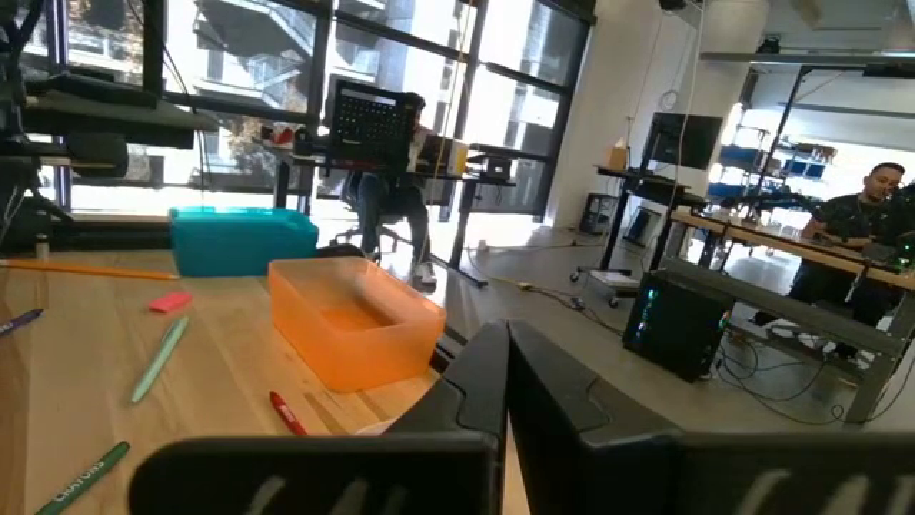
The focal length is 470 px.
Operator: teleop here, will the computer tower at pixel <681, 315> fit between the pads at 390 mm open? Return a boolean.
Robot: False
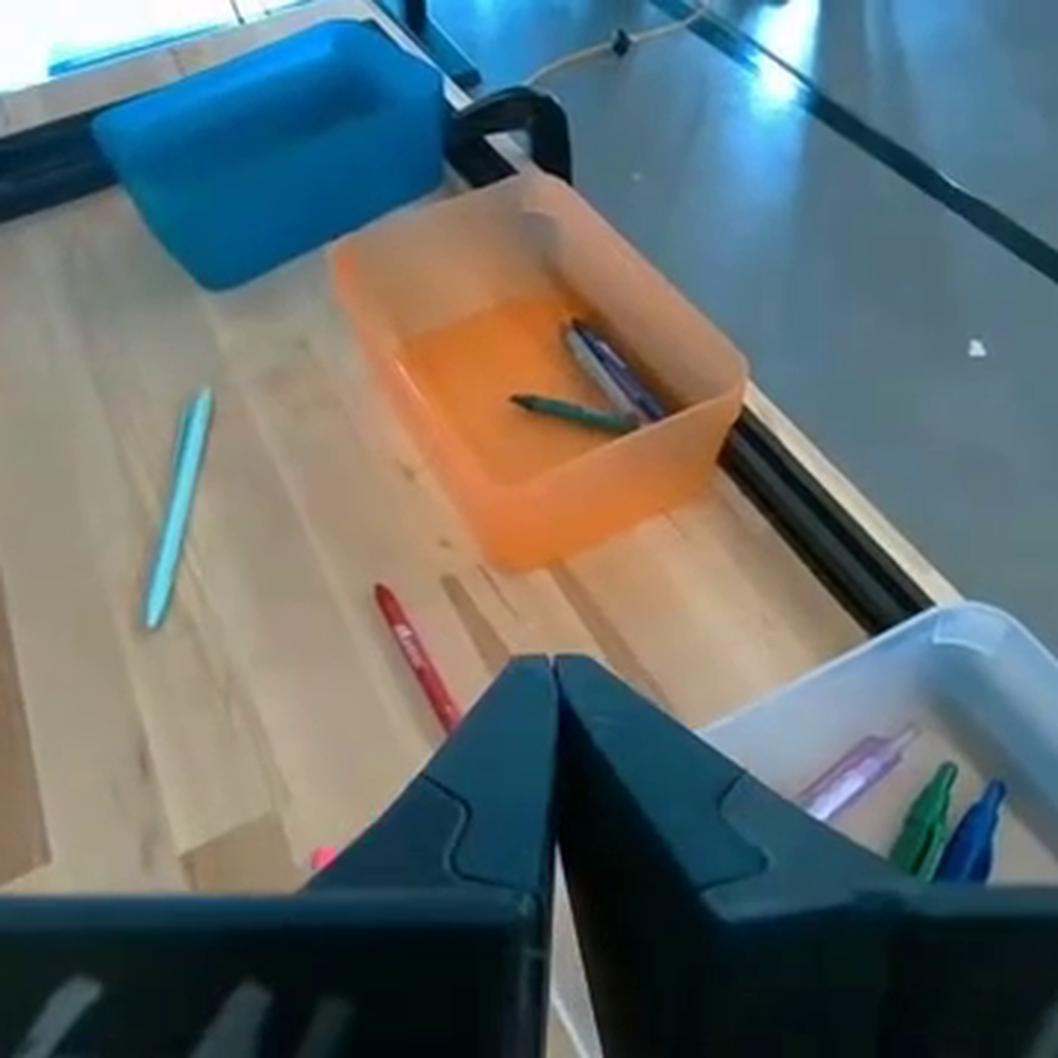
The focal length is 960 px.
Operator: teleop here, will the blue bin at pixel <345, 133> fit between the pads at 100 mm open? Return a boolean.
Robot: False
